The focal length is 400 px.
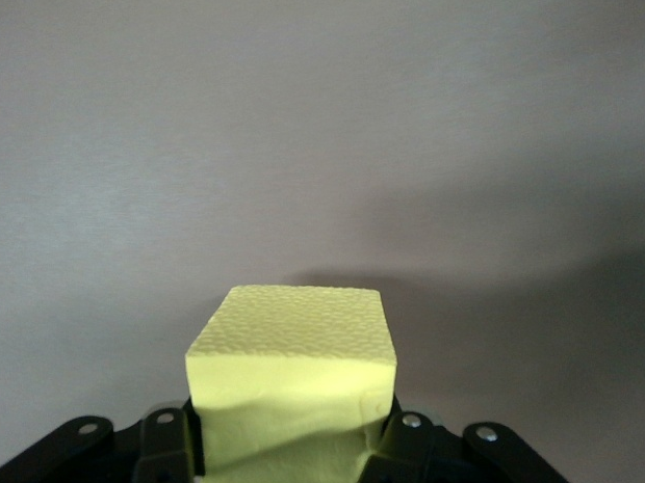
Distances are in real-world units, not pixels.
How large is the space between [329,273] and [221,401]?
10.0 centimetres

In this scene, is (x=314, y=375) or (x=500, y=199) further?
(x=500, y=199)

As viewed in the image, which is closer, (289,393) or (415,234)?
(289,393)

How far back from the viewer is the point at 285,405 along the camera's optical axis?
0.374 ft

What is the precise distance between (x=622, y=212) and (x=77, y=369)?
293 millimetres

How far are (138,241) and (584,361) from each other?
0.777 feet

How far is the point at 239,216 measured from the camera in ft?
0.67

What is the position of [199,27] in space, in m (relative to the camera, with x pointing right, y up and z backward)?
(-0.059, 0.103, -0.194)

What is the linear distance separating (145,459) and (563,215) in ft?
0.66

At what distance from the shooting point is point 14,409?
0.22 meters

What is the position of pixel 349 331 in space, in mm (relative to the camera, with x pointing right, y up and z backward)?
(8, -29, -129)

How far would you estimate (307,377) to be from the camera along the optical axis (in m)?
0.11

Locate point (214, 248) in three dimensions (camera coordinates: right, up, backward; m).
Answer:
(-0.055, -0.004, -0.206)

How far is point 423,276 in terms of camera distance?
20.3 cm

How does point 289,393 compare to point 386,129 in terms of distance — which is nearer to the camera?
point 289,393

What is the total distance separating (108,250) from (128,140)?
57mm

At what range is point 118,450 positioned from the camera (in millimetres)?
106

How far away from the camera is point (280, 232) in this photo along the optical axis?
20.3 centimetres

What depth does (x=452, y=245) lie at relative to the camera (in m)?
0.20

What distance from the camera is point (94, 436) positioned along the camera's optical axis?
0.10m

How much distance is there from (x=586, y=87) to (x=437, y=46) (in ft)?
0.24
